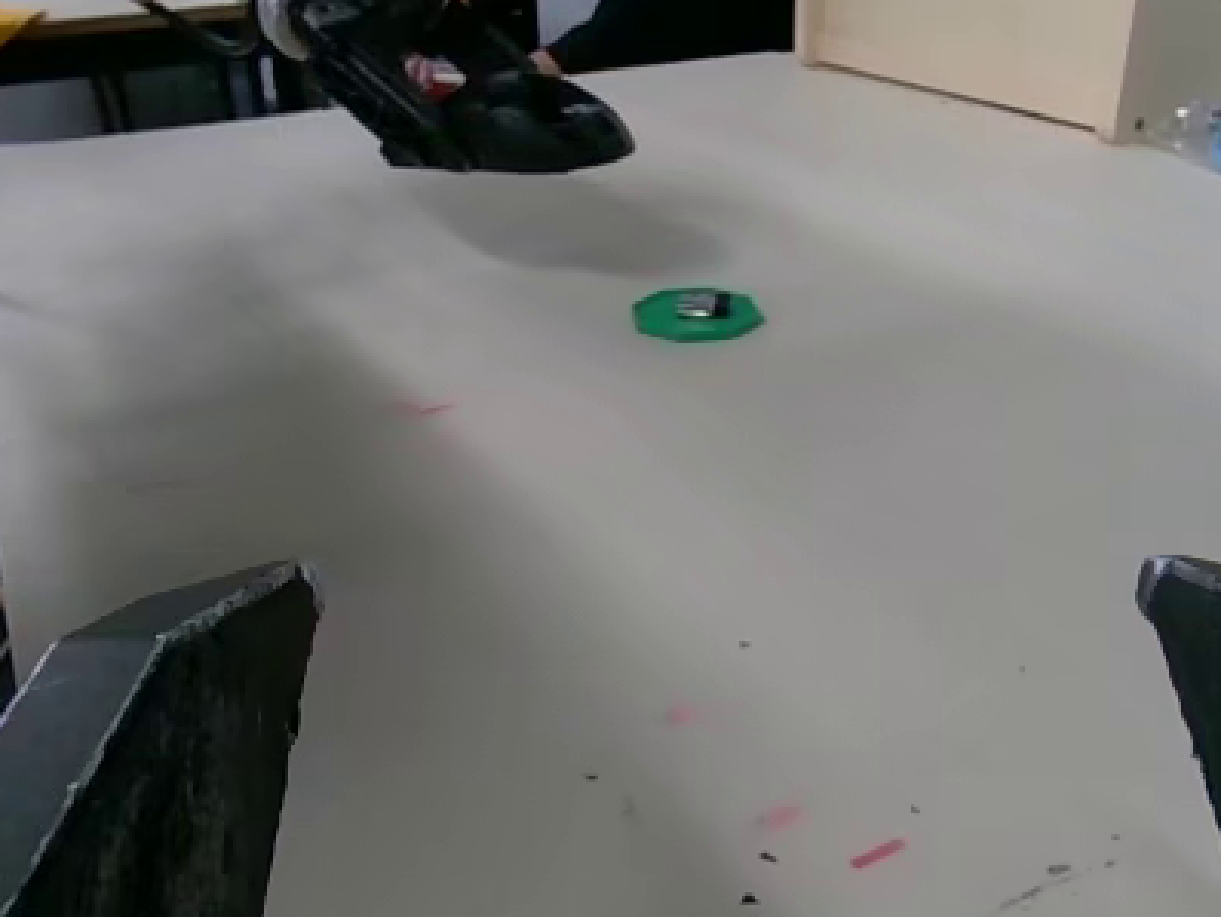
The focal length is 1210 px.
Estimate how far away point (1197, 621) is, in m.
0.09
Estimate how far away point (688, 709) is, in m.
0.26
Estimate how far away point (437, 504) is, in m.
0.34
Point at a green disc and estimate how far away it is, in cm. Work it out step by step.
Pixel: (694, 314)
Edges: (633, 315), (762, 315)
Size in pixels = 762 - 633 = 129 px
True size: about 4.8 cm
Depth = focal length * true size / size in pixels = 1210 * 4.8 / 129 = 45.0 cm
